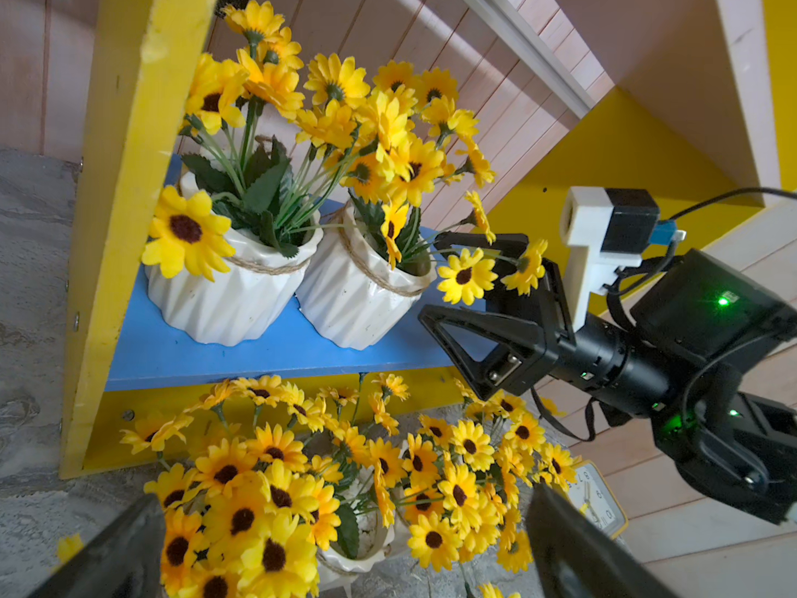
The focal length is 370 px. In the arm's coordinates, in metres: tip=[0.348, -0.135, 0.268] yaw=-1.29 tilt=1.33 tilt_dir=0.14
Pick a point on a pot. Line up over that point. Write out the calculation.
Pot: pixel (358, 551)
Where the gripper would land: (216, 590)
Error right in the picture ~ 0.122 m
Error up in the picture ~ 0.046 m
Picture right, in the arm's axes = (cos(yaw), sin(yaw)) = (cos(-1.29), sin(-1.29)) = (0.277, -0.961)
Picture up, in the arm's axes = (-sin(yaw), cos(yaw)) = (0.961, 0.277)
Move = error right * picture right + error up * picture up = 0.122 * (0.277, -0.961) + 0.046 * (0.961, 0.277) = (0.078, -0.104) m
Target = tip + move = (0.348, -0.135) + (0.078, -0.104) = (0.426, -0.239) m
Length of the move = sqrt(0.078**2 + (-0.104)**2) = 0.130 m
Lined up before the move (within 0.02 m)? 0.130 >= 0.02, so no
